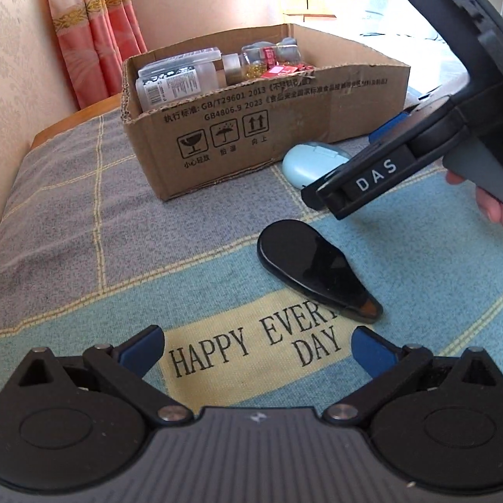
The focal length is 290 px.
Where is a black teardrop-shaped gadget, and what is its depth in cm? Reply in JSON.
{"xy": [292, 250], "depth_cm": 17.3}
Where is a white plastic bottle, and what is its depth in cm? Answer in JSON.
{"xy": [189, 74], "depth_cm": 24.2}
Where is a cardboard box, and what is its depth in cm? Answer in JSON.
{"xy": [202, 140], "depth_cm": 18.8}
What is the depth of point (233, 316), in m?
0.165
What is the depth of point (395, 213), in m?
0.199
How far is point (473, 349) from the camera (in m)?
0.077
